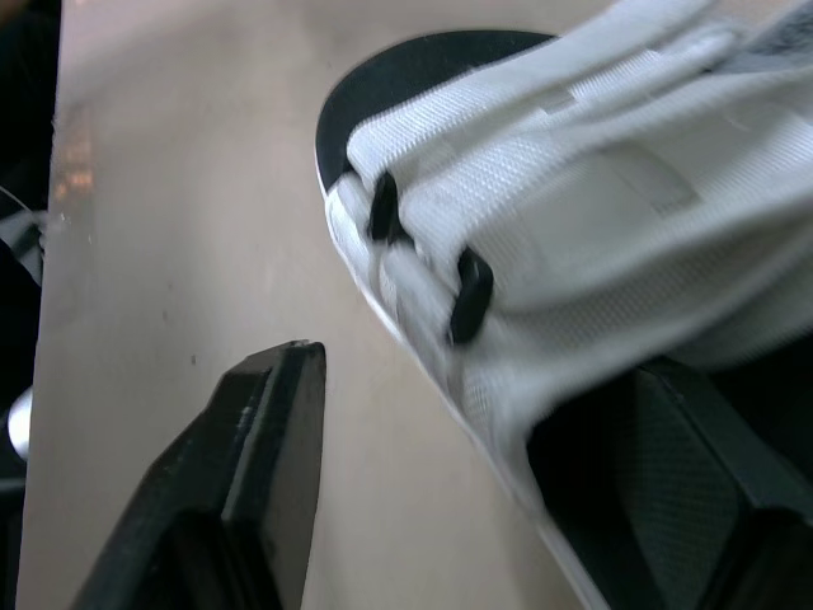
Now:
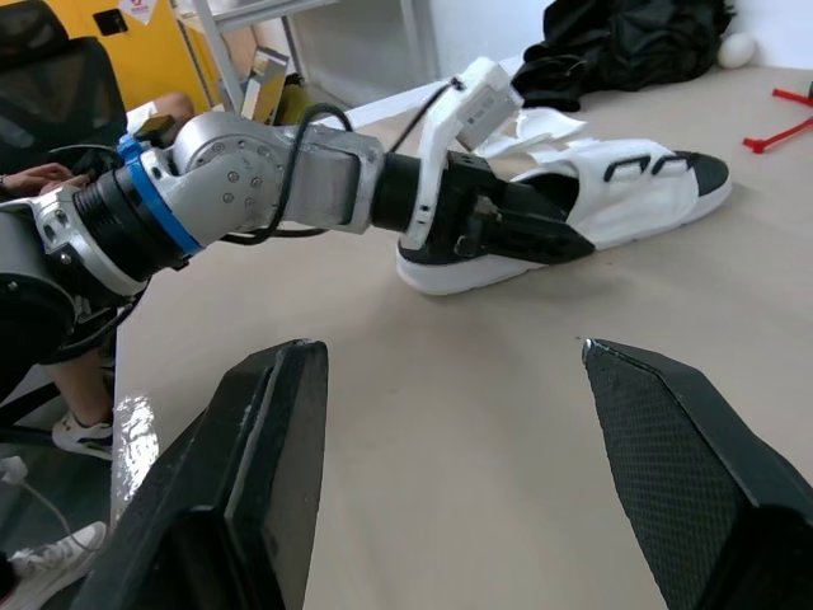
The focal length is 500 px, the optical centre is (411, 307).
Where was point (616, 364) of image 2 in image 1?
on the gripper
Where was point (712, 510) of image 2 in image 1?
on the gripper
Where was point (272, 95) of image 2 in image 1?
out of view
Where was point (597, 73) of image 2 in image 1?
out of view
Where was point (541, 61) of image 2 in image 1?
out of view
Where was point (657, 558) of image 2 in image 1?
on the gripper
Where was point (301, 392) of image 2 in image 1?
on the gripper
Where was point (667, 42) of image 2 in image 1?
out of view
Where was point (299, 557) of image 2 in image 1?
on the gripper
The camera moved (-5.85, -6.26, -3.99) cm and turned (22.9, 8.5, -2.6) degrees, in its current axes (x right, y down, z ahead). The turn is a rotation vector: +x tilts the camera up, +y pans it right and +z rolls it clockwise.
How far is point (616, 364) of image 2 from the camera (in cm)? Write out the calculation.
Match in image 1: it moves with the camera, so can't triangulate
Depth by eye ≈ 8.9 cm
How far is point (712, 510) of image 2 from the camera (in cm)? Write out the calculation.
Match in image 1: it moves with the camera, so can't triangulate
Depth by eye ≈ 6.2 cm
